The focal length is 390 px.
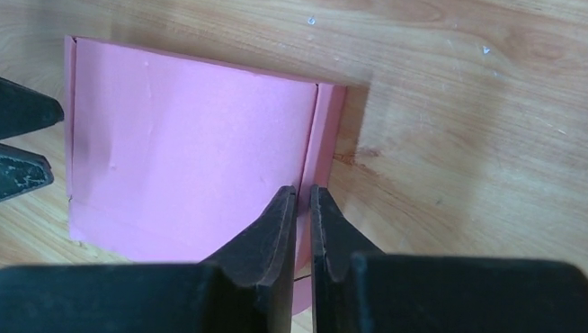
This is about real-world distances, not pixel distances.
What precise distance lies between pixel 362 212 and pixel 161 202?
0.293ft

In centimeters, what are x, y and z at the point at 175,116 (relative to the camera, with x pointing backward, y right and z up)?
(-16.2, -4.9, 2.1)

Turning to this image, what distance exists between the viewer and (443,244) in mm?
154

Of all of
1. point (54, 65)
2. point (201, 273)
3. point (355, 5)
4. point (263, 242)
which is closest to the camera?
point (201, 273)

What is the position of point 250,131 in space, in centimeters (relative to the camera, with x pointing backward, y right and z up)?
(-15.0, -1.7, 1.4)

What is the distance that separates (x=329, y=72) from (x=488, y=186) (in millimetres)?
77

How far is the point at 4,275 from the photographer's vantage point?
0.035m

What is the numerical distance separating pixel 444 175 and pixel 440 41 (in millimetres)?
51

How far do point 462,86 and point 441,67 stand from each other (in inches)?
0.42

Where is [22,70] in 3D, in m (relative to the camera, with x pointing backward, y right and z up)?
(-0.244, -0.173, 0.061)

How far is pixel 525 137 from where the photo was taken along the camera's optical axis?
135mm

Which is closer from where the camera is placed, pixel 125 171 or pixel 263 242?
pixel 263 242

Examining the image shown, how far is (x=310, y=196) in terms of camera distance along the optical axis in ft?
0.450

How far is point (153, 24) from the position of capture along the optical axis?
19.4 centimetres

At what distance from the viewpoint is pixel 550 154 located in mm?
132

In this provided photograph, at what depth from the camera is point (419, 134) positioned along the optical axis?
150 millimetres

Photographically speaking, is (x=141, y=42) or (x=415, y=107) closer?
(x=415, y=107)

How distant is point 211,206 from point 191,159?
21 millimetres

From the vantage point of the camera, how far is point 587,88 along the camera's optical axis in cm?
12.4

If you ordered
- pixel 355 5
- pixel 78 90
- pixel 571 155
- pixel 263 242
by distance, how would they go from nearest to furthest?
pixel 263 242 → pixel 571 155 → pixel 355 5 → pixel 78 90

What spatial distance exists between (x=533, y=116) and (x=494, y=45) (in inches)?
1.13

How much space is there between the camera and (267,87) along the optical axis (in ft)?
0.473

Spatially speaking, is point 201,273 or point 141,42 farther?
point 141,42
